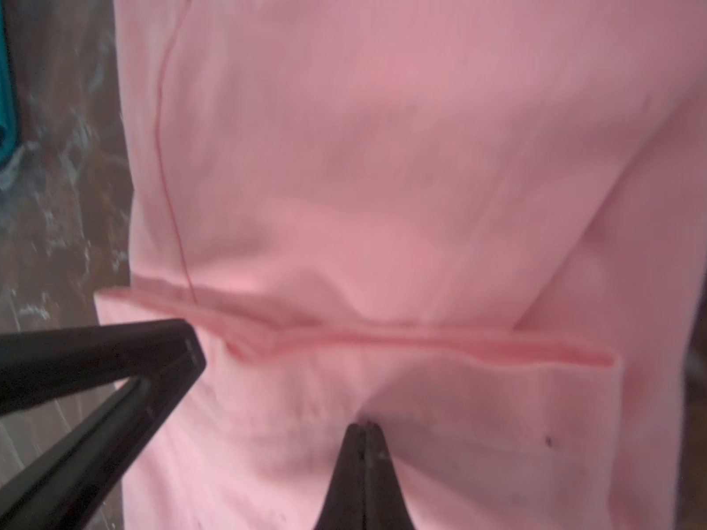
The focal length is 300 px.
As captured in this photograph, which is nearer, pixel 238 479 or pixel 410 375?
pixel 410 375

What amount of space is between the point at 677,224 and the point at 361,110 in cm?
8.5

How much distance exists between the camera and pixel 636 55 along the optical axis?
0.216 ft

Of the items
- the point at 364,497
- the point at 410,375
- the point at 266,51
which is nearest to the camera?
the point at 364,497

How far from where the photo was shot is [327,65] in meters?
0.097

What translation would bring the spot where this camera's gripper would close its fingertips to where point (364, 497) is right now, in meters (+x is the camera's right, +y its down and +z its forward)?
(0.002, -0.003, -0.028)

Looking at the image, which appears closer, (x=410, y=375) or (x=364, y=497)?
(x=364, y=497)

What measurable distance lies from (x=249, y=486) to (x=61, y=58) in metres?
0.281

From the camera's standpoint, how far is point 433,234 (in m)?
0.088

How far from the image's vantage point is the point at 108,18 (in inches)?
7.13

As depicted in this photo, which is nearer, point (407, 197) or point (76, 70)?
point (407, 197)

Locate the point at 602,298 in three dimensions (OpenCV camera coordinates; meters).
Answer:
(0.063, 0.008, 0.074)

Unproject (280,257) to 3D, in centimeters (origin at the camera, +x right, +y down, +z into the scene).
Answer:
(-2.7, -0.3, 11.0)

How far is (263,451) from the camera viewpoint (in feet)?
0.369

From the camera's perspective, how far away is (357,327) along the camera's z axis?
3.91 inches

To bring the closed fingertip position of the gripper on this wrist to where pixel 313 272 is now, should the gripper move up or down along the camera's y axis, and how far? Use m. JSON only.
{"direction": "up", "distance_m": 0.048}

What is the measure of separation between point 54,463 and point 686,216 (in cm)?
15.4

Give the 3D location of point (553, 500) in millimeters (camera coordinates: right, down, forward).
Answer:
(51, 56, 75)

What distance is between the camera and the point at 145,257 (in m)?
0.148

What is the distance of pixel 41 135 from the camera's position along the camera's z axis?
226 millimetres

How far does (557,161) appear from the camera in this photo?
2.90 inches

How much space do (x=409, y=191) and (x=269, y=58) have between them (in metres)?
0.070

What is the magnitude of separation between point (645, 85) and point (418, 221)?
0.189 feet

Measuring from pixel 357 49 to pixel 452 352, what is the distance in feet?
0.293

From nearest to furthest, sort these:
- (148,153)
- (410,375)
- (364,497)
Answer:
(364,497), (410,375), (148,153)

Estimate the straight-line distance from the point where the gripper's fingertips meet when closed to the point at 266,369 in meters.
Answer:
0.038

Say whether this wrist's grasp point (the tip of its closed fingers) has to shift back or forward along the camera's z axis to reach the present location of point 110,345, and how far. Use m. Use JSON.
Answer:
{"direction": "back", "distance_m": 0.025}
